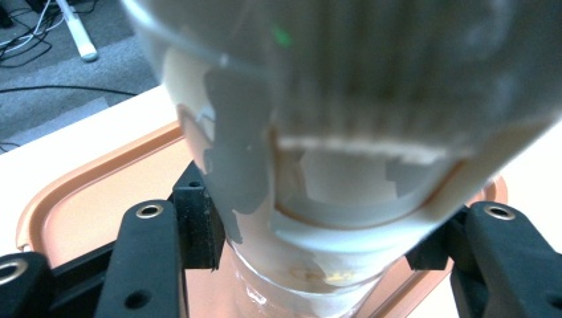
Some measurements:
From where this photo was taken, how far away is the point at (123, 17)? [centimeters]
It's roughly 158.9 cm from the lens.
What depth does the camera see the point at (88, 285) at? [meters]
Depth: 0.065 m.
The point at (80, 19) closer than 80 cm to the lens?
No
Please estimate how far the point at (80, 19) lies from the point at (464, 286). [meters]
My estimate is 1.951 m.
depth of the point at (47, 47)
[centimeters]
Approximately 143.3 cm.
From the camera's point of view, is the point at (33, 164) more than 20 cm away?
Yes
